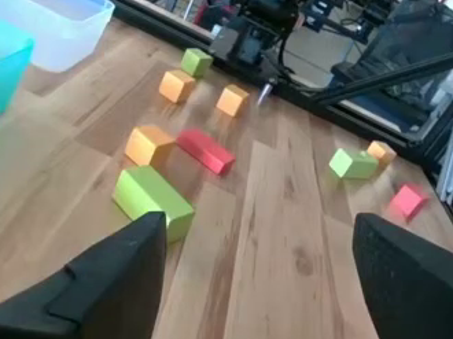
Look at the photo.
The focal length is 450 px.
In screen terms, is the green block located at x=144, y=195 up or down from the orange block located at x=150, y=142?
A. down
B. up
A
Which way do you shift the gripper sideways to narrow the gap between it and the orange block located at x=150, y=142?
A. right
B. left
B
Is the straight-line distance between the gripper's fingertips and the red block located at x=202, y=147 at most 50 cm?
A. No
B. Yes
B
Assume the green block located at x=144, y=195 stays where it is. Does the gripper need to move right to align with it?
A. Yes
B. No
B
